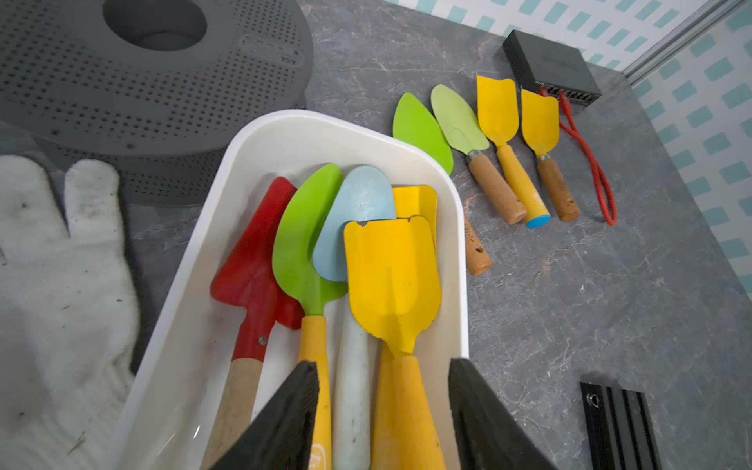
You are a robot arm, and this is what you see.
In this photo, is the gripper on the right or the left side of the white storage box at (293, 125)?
Right
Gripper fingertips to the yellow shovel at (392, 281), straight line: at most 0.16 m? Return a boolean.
True
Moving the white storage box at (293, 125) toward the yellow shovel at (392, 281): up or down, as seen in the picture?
Down
